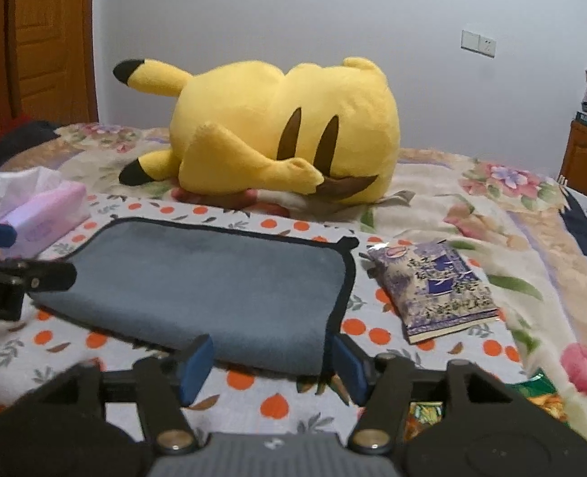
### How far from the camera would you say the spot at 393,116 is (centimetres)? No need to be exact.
47 centimetres

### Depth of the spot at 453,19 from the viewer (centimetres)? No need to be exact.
114 centimetres

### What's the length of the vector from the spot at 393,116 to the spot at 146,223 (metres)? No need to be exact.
0.38 metres

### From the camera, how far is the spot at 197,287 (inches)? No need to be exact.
12 inches

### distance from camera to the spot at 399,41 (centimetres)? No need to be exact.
126 centimetres

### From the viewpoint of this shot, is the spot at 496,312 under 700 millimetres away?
Yes

